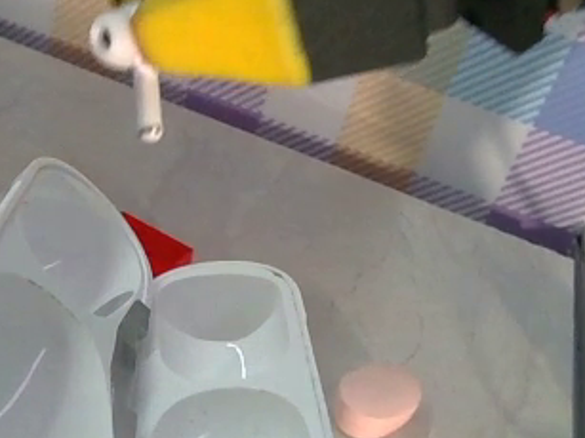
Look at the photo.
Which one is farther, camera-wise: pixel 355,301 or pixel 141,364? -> Pixel 355,301, it's more distant.
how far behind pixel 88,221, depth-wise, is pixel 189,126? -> It's 64.5 centimetres farther away.
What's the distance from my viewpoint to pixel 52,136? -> That's 64.6 centimetres.
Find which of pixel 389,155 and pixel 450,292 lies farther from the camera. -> Pixel 389,155 is more distant.
